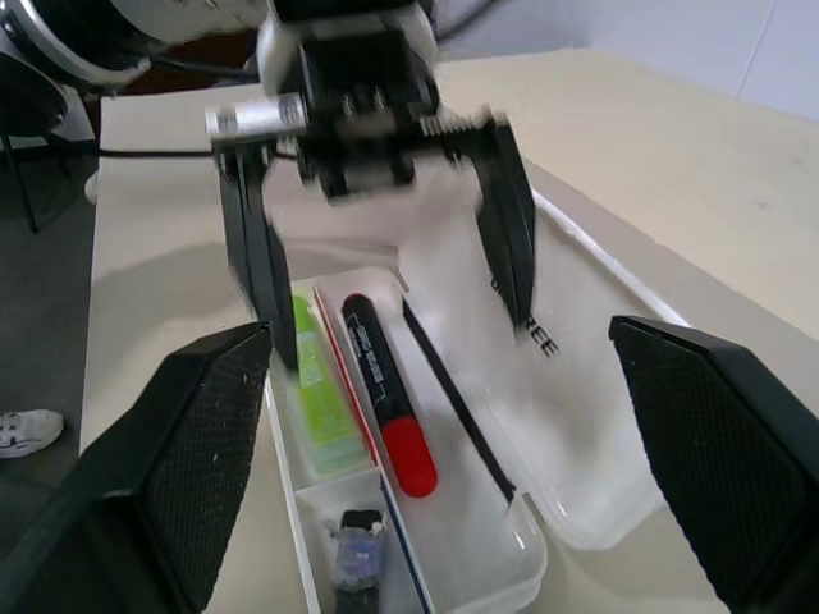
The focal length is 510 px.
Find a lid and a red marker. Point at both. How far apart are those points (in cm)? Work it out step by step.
Lid: pixel (544, 393), depth ≈ 20.6 cm
Red marker: pixel (402, 434), depth ≈ 22.1 cm
Gap across the image ≈ 6.1 cm
Depth gap = 22.1 - 20.6 = 1.5 cm
Total distance = √(gap across the image² + depth gap²) = √(6.1² + 1.5²) = 6.3 cm
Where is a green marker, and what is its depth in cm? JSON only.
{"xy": [330, 441], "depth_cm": 21.8}
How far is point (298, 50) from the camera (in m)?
0.156
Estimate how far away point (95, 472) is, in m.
0.057
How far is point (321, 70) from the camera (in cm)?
15.1
